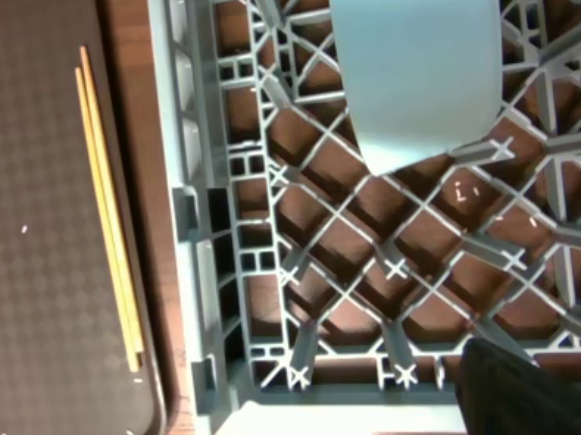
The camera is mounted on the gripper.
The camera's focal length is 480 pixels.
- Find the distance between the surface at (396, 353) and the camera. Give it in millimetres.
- 282 millimetres
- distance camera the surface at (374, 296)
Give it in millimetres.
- 342 millimetres
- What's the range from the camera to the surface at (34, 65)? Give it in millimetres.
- 353 millimetres
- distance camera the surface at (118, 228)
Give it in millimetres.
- 349 millimetres
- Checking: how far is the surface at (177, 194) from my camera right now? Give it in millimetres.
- 254 millimetres
